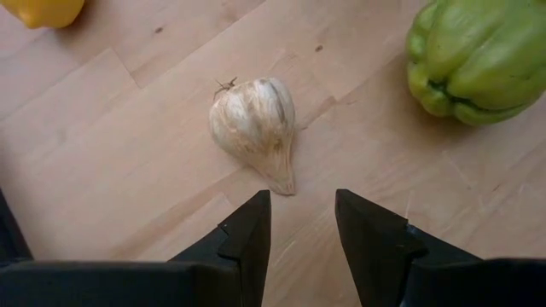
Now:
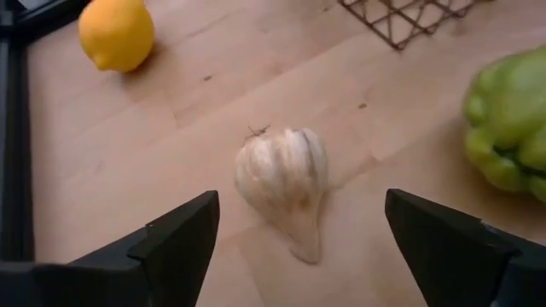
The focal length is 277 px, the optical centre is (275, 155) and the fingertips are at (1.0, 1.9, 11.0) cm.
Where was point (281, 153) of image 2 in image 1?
[254, 105]
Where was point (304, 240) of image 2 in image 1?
[281, 176]
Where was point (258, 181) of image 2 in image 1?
[236, 133]
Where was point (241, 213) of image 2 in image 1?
[222, 161]
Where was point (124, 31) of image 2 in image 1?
out of view
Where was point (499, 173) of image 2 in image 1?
[433, 103]
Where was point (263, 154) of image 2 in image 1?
[237, 108]
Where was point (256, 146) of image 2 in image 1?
[229, 100]
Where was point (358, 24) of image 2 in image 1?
out of view
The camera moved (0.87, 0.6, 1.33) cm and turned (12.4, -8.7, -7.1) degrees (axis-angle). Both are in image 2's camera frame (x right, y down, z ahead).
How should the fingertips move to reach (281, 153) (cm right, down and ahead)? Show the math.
In image 1: (254, 105)
Lens distortion: small
With the camera's turn undone = (254, 105) rotated by (-12.4, 8.7, 7.1) degrees = (299, 166)
Parallax in x = 299 - 281 = 18 px
Pixels from centre = 299 - 275 = 24 px
Depth = (focal length * move right - pixels from centre * move ahead) / parallax = (277 * 0.87 - 24 * 1.33) / 18 = (240.99 - 31.92) / 18 = 209.07 / 18 = 11.6 cm
Right of the camera = (x - centre x) * depth / focal length = (281 - 275) * 11.6 / 277 = 0.3 cm
Down from the camera = (y - centre y) * depth / focal length = (153 - 155) * 11.6 / 277 = -0.1 cm
Offset = (right, down, depth) - fingertips = (0.3, -0.1, 11.6) - (1.0, 1.9, 11.0) = (-0.7, -2.0, 0.6) cm
Is that point where the fingertips would close? maybe
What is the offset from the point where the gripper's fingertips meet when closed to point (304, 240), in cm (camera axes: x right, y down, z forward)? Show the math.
In image 1: (281, 176)
Lens distortion: small
With the camera's turn undone = (281, 176) rotated by (-12.4, 8.7, 7.1) degrees = (318, 242)
Parallax in x = 318 - 304 = 14 px
Pixels from centre = 318 - 275 = 43 px
Depth = (focal length * move right - pixels from centre * move ahead) / parallax = (277 * 0.87 - 43 * 1.33) / 14 = (240.99 - 57.19) / 14 = 183.8 / 14 = 13.1 cm
Right of the camera = (x - centre x) * depth / focal length = (304 - 275) * 13.1 / 277 = 1.4 cm
Down from the camera = (y - centre y) * depth / focal length = (240 - 155) * 13.1 / 277 = 4.0 cm
Offset = (right, down, depth) - fingertips = (1.4, 4.0, 13.1) - (1.0, 1.9, 11.0) = (0.4, 2.1, 2.1) cm
Is that point where the fingertips would close? no
